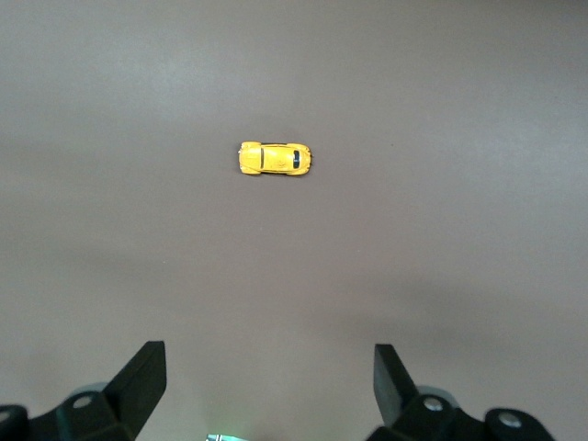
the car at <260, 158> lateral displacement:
left by 4 cm
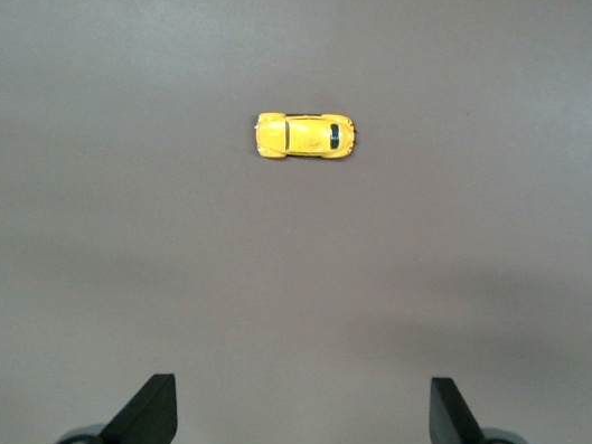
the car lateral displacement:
left by 4 cm
